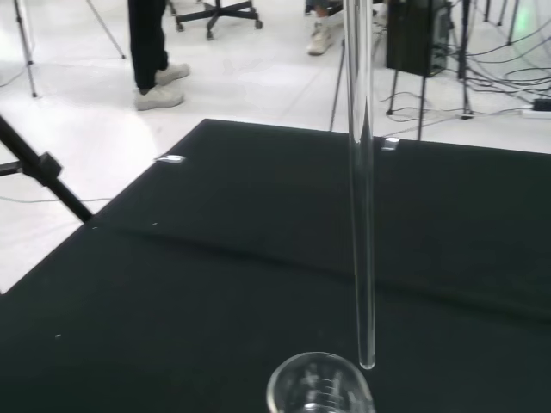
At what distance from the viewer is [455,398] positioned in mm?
455

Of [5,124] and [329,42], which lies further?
[329,42]

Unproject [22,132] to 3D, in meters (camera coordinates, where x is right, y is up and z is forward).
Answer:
(-1.304, 0.381, 2.715)

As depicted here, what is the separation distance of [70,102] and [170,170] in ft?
8.016

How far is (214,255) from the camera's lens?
0.637 m

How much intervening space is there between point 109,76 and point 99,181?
1267mm

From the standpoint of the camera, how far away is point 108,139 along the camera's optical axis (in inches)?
101.49

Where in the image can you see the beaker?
(320, 385)

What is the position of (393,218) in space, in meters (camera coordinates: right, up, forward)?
(0.146, -0.015, 0.670)

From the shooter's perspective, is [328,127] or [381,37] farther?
[381,37]

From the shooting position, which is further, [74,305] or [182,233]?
[182,233]

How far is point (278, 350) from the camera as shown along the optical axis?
511 millimetres

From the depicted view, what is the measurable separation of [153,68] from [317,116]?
36.42 inches

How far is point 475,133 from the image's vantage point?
233.7cm

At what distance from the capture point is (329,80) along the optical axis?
9.664ft

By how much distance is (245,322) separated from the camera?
545 millimetres

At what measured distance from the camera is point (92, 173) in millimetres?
2329

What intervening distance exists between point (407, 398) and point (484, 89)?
8.282 feet
